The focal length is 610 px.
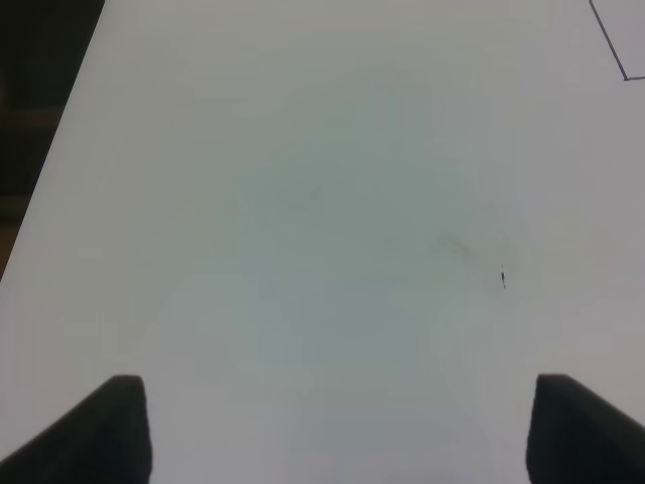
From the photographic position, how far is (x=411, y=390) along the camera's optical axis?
1.180ft

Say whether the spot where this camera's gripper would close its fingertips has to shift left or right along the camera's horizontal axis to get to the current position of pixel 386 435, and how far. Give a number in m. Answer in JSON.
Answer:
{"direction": "right", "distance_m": 0.030}

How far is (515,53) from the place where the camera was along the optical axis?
1.669 ft

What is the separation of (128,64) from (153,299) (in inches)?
9.42

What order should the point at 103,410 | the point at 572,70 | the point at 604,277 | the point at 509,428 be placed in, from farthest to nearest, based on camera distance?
1. the point at 572,70
2. the point at 604,277
3. the point at 509,428
4. the point at 103,410

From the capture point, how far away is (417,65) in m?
0.510

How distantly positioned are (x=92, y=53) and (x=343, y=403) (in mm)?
387

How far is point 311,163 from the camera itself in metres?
0.459

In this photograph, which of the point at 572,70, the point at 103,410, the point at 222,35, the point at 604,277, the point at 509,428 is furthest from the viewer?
the point at 222,35

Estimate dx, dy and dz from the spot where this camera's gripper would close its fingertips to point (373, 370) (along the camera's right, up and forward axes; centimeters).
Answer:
(2.4, -4.5, 24.4)

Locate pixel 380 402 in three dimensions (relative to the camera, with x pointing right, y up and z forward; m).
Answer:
(0.030, -0.091, 0.357)

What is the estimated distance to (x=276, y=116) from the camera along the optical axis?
0.488 meters

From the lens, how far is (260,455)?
34.6cm

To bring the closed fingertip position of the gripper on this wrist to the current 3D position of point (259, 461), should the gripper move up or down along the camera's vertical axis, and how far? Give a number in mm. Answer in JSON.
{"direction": "down", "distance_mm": 90}

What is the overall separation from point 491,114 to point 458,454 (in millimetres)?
260

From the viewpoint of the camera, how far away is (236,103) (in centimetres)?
49.9

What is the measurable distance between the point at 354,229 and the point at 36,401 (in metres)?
0.226

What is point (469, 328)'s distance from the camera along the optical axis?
14.91 inches

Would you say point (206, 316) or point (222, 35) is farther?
point (222, 35)

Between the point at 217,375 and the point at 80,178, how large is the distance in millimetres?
199

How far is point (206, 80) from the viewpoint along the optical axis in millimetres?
516

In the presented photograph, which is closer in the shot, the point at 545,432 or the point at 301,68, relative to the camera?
the point at 545,432

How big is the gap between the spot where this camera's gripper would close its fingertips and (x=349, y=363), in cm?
25.1

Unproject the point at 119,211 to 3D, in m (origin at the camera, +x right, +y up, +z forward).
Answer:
(-0.151, 0.025, 0.446)

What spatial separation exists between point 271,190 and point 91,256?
13.3 centimetres

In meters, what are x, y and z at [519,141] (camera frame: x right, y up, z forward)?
(0.142, 0.077, 0.457)

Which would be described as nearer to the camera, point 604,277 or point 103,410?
point 103,410
